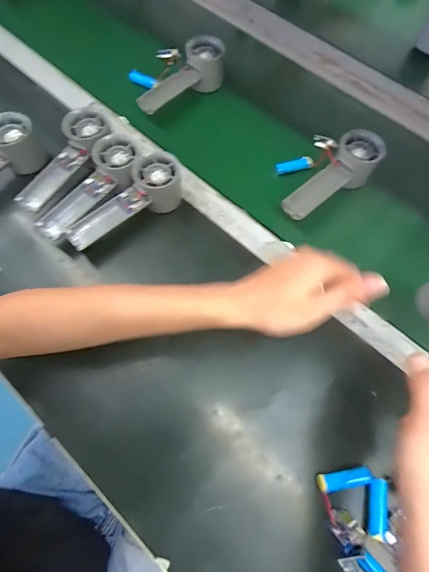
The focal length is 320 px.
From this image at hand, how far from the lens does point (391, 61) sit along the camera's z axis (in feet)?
2.78

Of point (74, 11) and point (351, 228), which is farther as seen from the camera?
point (74, 11)

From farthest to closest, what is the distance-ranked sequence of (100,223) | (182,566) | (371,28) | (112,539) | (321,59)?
(371,28) → (321,59) → (112,539) → (100,223) → (182,566)

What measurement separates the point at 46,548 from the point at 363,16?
3.925ft

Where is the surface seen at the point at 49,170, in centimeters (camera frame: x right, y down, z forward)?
(-21.0, -14.7, 40.6)

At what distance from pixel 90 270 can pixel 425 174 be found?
0.56 metres

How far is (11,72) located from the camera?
1.583 feet

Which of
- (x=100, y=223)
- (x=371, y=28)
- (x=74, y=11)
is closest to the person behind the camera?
(x=100, y=223)

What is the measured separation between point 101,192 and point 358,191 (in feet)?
1.15

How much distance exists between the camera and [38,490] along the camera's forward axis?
44.3 cm

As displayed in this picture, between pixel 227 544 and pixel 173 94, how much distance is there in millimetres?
560

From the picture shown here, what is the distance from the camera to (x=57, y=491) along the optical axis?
446mm

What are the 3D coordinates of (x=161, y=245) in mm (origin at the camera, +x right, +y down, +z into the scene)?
(-70, -54, 423)

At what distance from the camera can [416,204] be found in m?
0.57

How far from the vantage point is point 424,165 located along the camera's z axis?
1.768ft

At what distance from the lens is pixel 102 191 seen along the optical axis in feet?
1.32

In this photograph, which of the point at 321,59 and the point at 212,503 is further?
the point at 321,59

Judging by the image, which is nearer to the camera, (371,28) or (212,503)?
(212,503)

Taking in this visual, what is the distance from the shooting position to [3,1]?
1.920 feet

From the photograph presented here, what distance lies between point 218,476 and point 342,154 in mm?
421

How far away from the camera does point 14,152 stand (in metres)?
0.40

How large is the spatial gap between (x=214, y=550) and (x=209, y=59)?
60.6 cm

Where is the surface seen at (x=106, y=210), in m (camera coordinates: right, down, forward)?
(-0.133, -0.093, 0.395)
